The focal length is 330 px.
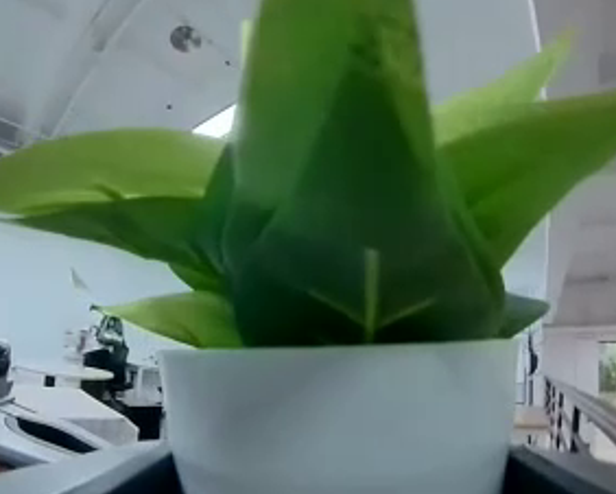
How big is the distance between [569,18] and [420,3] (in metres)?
1.80

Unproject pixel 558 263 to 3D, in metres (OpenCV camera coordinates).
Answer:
(2.480, 0.106, 2.733)

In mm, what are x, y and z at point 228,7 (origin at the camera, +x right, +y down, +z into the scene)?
(-664, -1926, 2371)

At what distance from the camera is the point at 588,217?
387.0 cm

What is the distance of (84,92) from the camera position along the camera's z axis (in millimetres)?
3181

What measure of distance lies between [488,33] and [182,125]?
3365mm

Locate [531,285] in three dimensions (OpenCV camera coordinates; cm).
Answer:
(346.1, 52.5, 437.9)

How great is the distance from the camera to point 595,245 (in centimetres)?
437.6

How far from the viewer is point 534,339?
3942mm

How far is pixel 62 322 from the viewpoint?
164.86 inches

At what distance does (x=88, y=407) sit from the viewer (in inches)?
54.85

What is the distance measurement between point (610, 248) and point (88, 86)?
25.324 feet

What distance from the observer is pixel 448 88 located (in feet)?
9.53

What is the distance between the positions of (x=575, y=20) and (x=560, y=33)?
68 mm

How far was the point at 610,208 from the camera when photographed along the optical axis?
3551 millimetres

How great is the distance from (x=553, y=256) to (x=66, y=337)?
6.18 meters

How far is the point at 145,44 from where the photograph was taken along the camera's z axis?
2.70 meters
